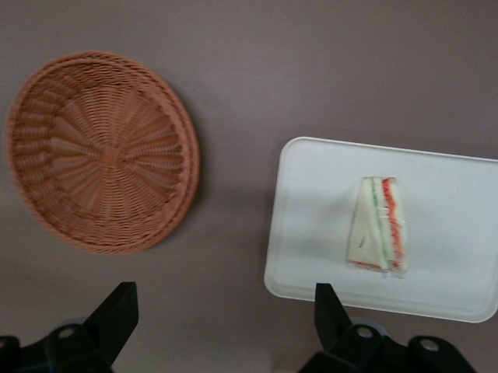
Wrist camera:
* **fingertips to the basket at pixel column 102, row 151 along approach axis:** 32.4 centimetres
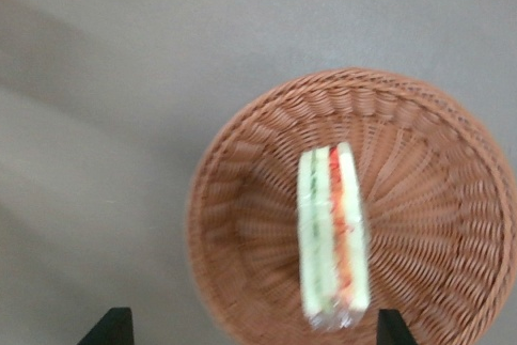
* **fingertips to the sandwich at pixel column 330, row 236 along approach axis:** 15.4 centimetres
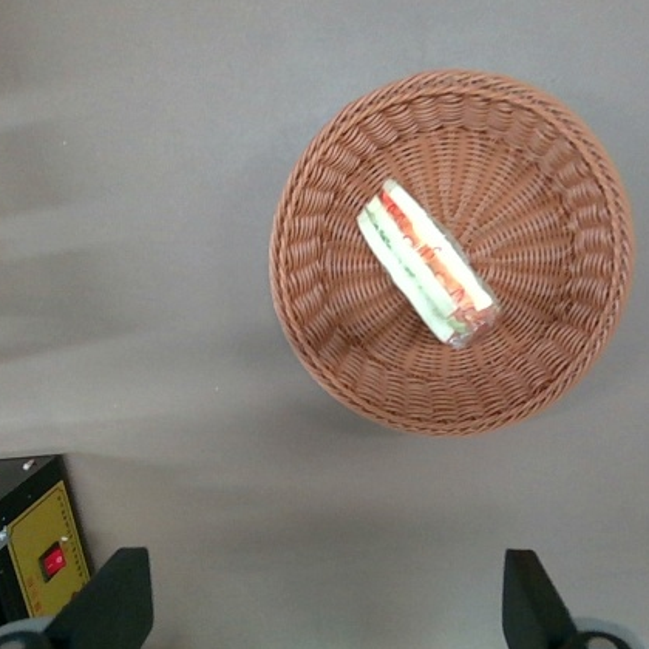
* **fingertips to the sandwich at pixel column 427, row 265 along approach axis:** 29.6 centimetres
